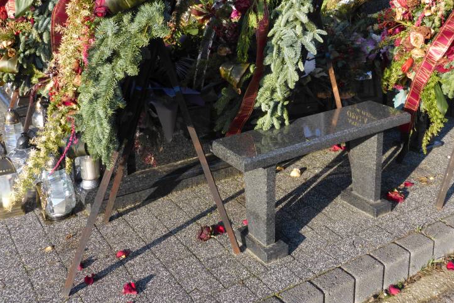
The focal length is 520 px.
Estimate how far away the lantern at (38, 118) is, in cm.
378.0
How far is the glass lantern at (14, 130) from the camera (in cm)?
351.3
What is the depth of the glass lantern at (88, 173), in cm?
258.8
